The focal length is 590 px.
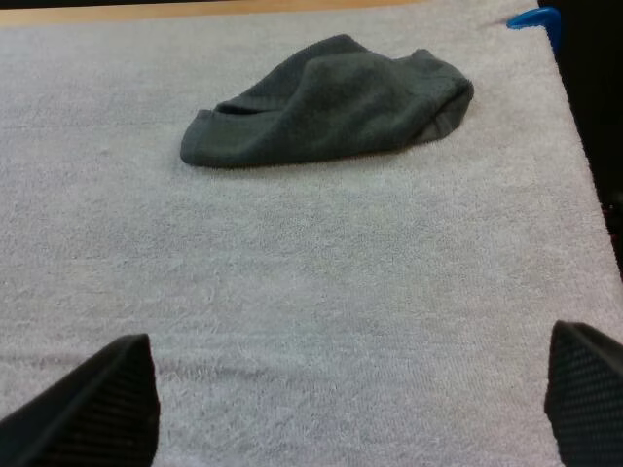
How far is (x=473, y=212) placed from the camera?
45.7cm

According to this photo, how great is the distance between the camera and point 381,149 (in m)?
0.512

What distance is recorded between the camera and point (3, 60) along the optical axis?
699 mm

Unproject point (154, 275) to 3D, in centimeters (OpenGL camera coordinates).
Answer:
(-12.7, -2.6, -45.9)

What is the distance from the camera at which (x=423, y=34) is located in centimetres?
63.7

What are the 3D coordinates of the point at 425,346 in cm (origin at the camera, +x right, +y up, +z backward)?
(7.0, -6.8, -38.6)

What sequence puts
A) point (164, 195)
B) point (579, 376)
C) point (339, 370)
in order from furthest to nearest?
1. point (164, 195)
2. point (339, 370)
3. point (579, 376)

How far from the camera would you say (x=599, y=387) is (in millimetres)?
92

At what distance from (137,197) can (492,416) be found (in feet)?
1.131

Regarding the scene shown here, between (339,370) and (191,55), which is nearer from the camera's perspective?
(339,370)

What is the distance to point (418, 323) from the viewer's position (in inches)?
15.69

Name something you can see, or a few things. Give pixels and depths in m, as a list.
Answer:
- crumpled towel (326, 102): 0.504 m

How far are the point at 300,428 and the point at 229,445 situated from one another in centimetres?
4.4

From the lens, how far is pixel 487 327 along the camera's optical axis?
0.389 metres

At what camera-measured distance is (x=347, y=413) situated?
36.4 centimetres

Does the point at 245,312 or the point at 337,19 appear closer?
the point at 245,312

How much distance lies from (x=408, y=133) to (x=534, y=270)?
0.534ft

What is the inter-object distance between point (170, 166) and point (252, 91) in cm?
10.4
